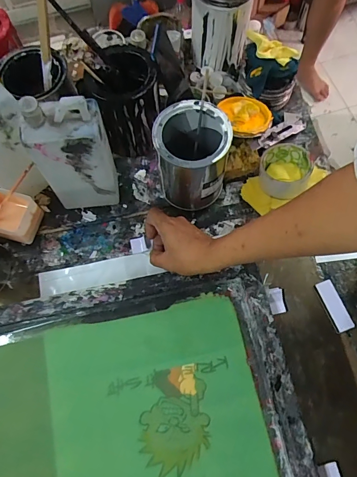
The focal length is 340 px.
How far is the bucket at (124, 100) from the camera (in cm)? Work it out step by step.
Opposite edges: (123, 45), (123, 157)
True span ≈ 18.6 cm
Apparent span = 157 - 45 = 112 px
Depth = focal length * true span / apparent span = 340 * 18.6 / 112 = 56.5 cm
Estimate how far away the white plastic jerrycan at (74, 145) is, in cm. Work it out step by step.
Opposite edges: (68, 96), (69, 209)
True span ≈ 16.4 cm
Apparent span = sqrt((69 - 68)^2 + (209 - 96)^2) = 113 px
Depth = focal length * true span / apparent span = 340 * 16.4 / 113 = 49.3 cm
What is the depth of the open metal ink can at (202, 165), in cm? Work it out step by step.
Opposite edges: (192, 99), (192, 211)
True span ≈ 17.4 cm
Apparent span = 211 - 99 = 112 px
Depth = focal length * true span / apparent span = 340 * 17.4 / 112 = 52.8 cm
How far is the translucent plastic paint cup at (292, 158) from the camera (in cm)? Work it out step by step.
Opposite edges: (286, 143), (286, 199)
True span ≈ 9.7 cm
Apparent span = 199 - 143 = 56 px
Depth = focal length * true span / apparent span = 340 * 9.7 / 56 = 58.9 cm
